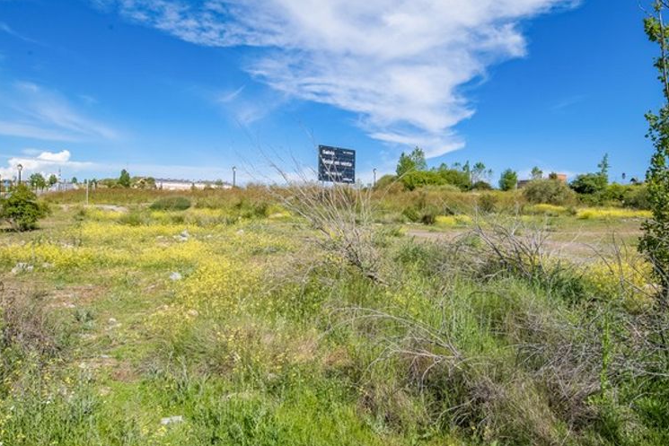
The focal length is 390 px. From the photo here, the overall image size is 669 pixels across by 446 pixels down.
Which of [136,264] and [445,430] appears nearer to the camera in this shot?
[445,430]

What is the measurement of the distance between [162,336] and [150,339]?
7.6 inches

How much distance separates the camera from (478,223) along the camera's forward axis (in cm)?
539

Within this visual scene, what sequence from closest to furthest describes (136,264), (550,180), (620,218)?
(136,264) → (620,218) → (550,180)

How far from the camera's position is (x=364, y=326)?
164 inches

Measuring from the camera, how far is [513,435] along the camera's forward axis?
8.13 ft

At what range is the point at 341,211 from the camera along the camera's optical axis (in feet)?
19.4

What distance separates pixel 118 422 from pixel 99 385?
2.70 ft

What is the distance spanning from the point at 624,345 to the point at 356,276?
3.29 meters

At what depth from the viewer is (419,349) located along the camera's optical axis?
3.26 metres

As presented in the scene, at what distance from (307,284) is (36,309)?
3055mm

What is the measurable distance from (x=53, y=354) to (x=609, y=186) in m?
45.0

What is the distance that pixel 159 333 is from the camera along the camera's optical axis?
4580 mm

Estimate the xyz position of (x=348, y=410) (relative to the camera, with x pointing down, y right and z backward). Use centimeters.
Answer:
(139, 11, -284)

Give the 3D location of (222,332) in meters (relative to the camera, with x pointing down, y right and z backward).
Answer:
(1.11, -1.13, -3.96)

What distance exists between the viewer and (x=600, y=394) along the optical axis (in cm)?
255

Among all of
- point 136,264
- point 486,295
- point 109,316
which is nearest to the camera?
point 486,295

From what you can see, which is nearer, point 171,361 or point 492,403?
point 492,403

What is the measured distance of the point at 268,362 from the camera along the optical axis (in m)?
3.46

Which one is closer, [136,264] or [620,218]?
[136,264]

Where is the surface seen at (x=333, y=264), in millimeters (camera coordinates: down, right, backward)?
(616, -4, -5731)

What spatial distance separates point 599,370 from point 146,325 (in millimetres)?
4747

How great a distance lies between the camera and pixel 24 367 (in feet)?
10.6
